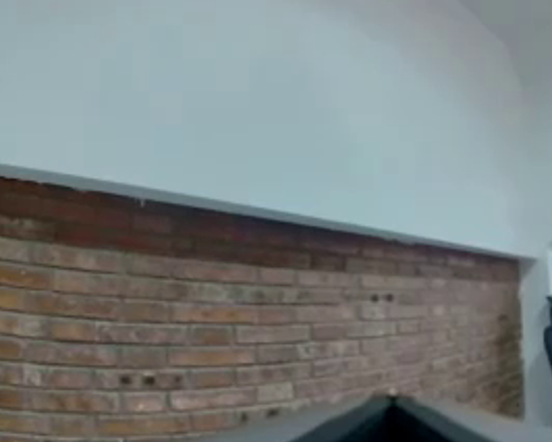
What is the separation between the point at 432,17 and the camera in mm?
1409

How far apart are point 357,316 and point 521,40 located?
2.318m

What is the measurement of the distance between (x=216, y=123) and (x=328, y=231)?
0.480m

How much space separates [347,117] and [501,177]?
38.35 inches

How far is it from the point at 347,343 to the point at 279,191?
1.756ft

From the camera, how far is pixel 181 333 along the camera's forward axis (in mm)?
815

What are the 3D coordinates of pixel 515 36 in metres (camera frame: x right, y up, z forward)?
(1.618, 1.428, 1.677)

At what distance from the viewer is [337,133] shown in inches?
38.36

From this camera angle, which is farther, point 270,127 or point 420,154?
point 420,154

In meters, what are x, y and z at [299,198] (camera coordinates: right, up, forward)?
(0.063, 0.063, 0.876)

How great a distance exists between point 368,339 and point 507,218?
98.4 centimetres

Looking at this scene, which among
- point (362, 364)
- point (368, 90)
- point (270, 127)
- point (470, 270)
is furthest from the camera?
point (470, 270)

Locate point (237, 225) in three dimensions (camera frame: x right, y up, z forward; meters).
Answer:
(-0.111, -0.011, 0.937)

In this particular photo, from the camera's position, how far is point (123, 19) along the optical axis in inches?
31.20

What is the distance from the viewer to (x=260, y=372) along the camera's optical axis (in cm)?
85.4

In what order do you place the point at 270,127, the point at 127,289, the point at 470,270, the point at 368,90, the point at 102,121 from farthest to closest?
the point at 470,270 > the point at 368,90 > the point at 270,127 > the point at 127,289 > the point at 102,121

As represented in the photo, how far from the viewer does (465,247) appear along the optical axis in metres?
1.151

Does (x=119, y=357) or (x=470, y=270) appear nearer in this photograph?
(x=119, y=357)

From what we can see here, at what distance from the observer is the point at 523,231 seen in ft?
4.370

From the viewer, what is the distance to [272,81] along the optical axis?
926 millimetres

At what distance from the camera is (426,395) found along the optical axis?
1024 millimetres

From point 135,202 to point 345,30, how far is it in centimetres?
94.0

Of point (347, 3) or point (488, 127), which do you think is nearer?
point (347, 3)
